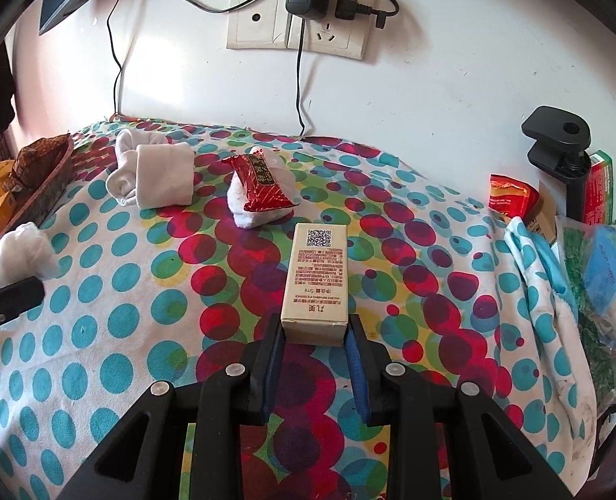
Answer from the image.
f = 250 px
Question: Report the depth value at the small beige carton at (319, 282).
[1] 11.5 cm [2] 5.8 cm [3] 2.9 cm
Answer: [1] 11.5 cm

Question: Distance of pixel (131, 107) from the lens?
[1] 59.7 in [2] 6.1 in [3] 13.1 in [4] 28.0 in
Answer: [3] 13.1 in

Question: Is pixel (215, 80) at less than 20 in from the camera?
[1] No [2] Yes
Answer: [2] Yes

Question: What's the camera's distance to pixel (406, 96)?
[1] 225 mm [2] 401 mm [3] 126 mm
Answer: [1] 225 mm

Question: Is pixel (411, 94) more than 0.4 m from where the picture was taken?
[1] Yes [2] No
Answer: [2] No

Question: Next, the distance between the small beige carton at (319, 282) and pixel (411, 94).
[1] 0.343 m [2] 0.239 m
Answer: [2] 0.239 m

